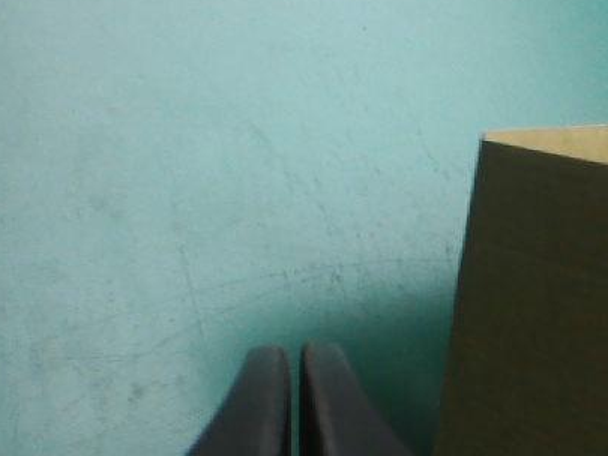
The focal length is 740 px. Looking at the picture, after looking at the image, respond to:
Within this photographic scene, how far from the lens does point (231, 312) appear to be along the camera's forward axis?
0.343m

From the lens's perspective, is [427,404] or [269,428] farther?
[427,404]

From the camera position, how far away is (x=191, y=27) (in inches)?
15.64

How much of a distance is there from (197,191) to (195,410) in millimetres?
104

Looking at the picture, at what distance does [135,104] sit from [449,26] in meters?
0.226

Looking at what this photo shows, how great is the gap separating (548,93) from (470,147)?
0.090 meters

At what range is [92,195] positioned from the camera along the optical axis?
0.337 m

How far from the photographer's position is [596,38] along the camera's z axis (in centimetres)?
54.5

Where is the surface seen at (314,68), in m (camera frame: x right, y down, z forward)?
(0.006, -0.092, 0.422)

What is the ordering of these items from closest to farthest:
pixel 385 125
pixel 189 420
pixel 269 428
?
pixel 269 428 < pixel 189 420 < pixel 385 125

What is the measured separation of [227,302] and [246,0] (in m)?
0.183

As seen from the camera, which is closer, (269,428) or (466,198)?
(269,428)

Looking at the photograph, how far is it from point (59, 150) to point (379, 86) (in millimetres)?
192

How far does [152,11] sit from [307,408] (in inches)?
13.09

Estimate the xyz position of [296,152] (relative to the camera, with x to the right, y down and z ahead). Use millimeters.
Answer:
(-4, -41, 394)

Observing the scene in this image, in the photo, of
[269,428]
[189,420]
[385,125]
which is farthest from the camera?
[385,125]

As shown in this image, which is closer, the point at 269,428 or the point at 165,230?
the point at 269,428

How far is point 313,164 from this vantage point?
0.395 meters

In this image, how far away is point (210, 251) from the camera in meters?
0.351

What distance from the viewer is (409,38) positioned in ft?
1.523

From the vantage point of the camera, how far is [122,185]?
345 millimetres

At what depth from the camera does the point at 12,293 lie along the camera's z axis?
1.003ft

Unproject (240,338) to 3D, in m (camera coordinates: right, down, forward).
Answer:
(-0.029, 0.050, 0.339)
